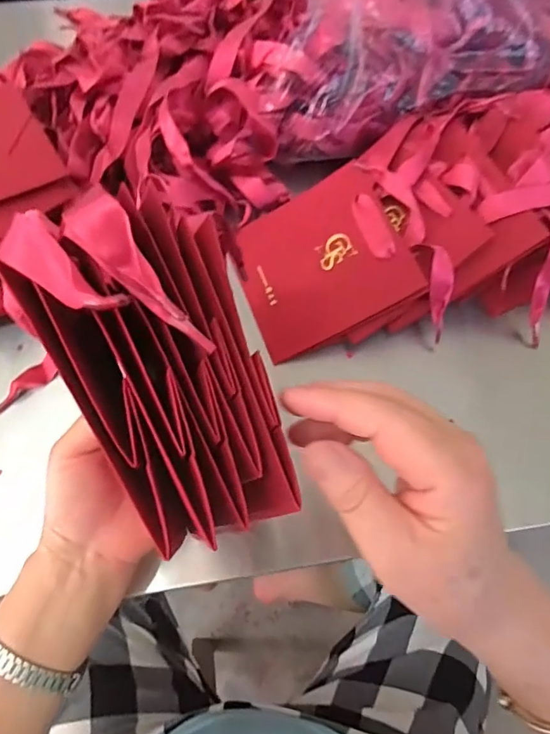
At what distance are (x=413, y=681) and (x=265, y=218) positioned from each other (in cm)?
47.4

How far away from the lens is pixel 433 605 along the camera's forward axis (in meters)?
0.179

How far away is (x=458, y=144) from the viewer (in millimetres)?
406

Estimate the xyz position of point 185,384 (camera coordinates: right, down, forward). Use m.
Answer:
(-0.036, 0.007, 0.189)

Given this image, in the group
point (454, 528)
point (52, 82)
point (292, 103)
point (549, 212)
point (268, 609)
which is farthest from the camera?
point (268, 609)

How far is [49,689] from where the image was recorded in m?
0.263

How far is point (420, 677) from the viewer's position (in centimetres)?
45.7

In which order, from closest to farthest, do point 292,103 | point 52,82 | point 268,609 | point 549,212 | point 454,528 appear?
point 454,528 < point 549,212 < point 292,103 < point 52,82 < point 268,609

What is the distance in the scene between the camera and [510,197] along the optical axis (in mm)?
378

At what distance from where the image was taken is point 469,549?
0.584 ft

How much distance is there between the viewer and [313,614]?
3.317 feet

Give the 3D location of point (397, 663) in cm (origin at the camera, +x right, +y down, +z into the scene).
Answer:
(12.5, 30.2, 47.1)

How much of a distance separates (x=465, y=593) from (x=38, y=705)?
0.798 feet

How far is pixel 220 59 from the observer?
1.498 feet

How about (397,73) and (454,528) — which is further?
(397,73)

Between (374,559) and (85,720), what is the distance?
0.409 metres

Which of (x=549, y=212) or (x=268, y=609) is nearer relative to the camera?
(x=549, y=212)

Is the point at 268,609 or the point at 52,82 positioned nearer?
the point at 52,82

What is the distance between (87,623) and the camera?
27.1 centimetres

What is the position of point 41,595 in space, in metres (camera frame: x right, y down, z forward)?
(-0.134, 0.131, 0.267)

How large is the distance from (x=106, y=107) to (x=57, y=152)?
0.069 meters

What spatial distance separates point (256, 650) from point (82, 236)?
104.3 centimetres

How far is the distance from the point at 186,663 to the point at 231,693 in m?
0.596
